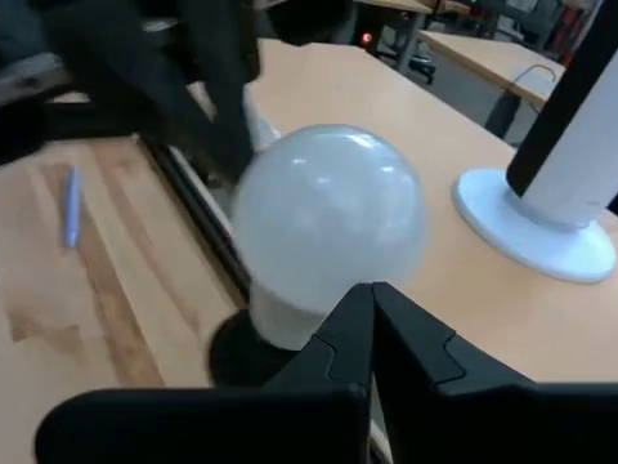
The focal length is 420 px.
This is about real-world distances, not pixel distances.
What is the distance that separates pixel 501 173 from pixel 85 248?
705mm

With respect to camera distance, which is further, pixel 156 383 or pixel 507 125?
pixel 507 125

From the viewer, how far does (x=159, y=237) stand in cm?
49.1

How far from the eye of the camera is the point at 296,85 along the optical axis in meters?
0.944

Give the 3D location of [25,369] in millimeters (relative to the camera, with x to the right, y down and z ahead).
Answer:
(-223, 108, 348)

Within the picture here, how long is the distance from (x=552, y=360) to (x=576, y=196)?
0.870 ft

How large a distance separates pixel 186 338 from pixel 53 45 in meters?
0.298

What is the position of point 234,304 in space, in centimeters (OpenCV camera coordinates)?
(-7.6, 7.5, 44.4)

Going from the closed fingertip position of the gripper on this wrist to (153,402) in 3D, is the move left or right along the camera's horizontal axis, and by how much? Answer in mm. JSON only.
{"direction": "left", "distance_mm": 31}

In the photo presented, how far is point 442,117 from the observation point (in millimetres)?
1028

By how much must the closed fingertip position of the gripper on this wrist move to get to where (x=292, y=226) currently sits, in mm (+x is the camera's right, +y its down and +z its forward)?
(-23, -20, 18)

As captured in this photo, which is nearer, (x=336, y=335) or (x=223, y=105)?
(x=336, y=335)

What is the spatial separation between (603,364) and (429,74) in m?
3.262

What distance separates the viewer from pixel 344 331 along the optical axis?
0.252 ft

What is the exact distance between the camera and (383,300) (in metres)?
0.093

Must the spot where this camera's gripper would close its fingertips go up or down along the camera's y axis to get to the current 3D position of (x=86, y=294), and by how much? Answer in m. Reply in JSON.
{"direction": "down", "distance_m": 0.041}

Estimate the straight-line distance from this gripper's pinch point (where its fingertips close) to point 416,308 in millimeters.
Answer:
22

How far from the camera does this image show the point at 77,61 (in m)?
0.153

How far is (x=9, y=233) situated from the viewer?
0.448 meters

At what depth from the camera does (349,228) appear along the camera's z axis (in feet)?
0.403

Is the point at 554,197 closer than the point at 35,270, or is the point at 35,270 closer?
the point at 35,270

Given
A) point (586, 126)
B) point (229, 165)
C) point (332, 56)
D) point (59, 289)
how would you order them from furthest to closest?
1. point (332, 56)
2. point (586, 126)
3. point (59, 289)
4. point (229, 165)

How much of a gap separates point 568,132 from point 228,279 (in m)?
0.507

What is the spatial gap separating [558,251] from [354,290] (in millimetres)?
651

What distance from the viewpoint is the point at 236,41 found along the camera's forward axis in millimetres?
166

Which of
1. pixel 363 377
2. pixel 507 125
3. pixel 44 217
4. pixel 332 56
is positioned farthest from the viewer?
pixel 507 125

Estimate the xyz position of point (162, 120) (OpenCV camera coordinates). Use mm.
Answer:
(-56, -43, 167)
